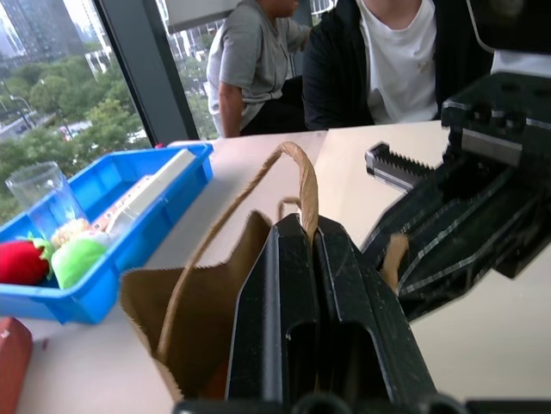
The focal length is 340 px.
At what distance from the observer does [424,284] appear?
0.290 ft

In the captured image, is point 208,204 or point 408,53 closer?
point 208,204

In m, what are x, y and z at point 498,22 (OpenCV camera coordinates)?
(0.069, -0.058, 0.103)

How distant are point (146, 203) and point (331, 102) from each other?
0.591 meters

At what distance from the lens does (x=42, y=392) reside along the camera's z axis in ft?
0.979

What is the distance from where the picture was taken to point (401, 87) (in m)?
0.851

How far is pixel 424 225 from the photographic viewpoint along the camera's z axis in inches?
3.91

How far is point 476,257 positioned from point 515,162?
0.038 m

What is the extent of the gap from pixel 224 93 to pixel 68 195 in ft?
2.778

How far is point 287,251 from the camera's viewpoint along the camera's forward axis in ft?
0.237

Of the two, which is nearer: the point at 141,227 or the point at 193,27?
the point at 141,227

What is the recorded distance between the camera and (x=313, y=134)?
70.5 centimetres

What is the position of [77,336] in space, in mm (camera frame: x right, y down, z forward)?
(-195, 123, 341)

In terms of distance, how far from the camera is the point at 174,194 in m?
0.454

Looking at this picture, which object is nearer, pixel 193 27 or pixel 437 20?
pixel 437 20

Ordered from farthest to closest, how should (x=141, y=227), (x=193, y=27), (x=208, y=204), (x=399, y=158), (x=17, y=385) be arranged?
1. (x=193, y=27)
2. (x=208, y=204)
3. (x=141, y=227)
4. (x=17, y=385)
5. (x=399, y=158)

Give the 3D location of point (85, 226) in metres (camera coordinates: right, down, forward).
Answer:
(-0.248, 0.018, 0.453)

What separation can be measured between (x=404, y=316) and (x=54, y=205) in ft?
1.537

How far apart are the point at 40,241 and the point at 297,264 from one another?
0.451 metres

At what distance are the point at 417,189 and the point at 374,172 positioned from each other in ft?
0.164

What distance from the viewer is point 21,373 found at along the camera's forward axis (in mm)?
308

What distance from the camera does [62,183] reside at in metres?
0.433

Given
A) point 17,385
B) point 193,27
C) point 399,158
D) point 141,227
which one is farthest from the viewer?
point 193,27
